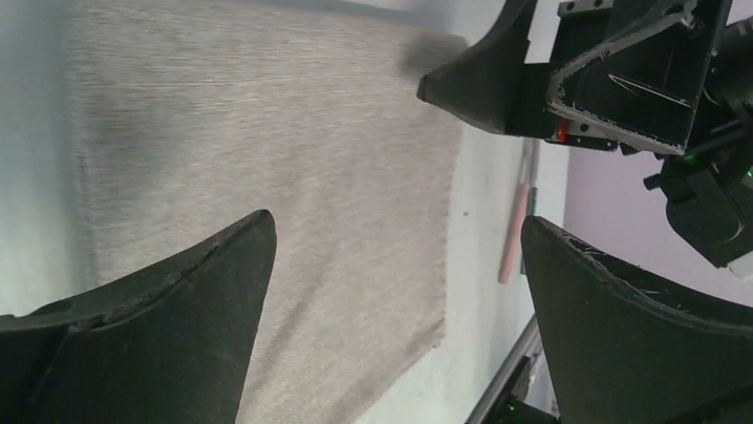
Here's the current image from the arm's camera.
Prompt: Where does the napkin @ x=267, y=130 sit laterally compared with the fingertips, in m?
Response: Left: 0.058 metres

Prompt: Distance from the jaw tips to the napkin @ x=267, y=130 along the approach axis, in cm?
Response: 6.3 centimetres

